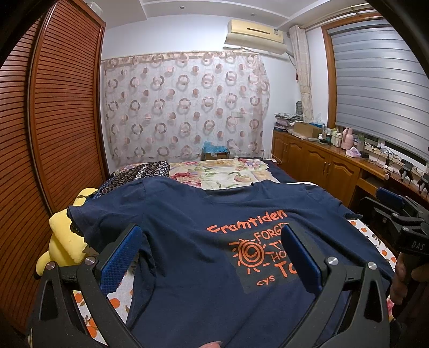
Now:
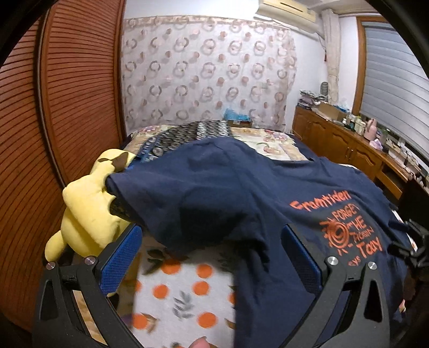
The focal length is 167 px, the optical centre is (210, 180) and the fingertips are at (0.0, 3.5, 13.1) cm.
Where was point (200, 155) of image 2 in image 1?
[129, 192]
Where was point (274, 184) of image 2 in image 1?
[198, 211]
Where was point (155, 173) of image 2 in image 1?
[97, 206]
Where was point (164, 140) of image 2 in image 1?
[113, 182]
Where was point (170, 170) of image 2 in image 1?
[108, 204]
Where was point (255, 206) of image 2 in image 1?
[150, 229]
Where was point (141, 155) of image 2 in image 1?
[95, 194]
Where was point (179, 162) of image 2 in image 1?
[115, 198]
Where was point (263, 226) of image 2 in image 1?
[156, 246]
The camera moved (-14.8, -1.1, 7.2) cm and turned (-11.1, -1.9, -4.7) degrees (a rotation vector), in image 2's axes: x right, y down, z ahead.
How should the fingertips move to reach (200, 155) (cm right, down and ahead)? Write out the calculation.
Same point in image 1: (129, 192)
Lens distortion: too large to triangulate
Depth: about 26.3 cm
Right of the camera = (x - centre x) * depth / focal length = (200 - 210) * 26.3 / 167 = -1.6 cm
Down from the camera = (y - centre y) * depth / focal length = (155 - 180) * 26.3 / 167 = -3.9 cm
From the fingertips = (right, down, depth) - fingertips = (-1.6, -3.9, 26.3) - (0.0, 3.5, 13.1) = (-1.6, -7.4, 13.2) cm
Between the fingers? no
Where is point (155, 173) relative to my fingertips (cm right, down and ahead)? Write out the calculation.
Same point in image 1: (97, 206)
Lens distortion: too large to triangulate
Depth: about 20.7 cm
Right of the camera: about -7.0 cm
Down from the camera: about -0.8 cm
From the fingertips = (right, down, depth) - fingertips = (-7.0, -0.8, 20.7) - (0.0, 3.5, 13.1) = (-7.0, -4.3, 7.6) cm
Between the fingers? no
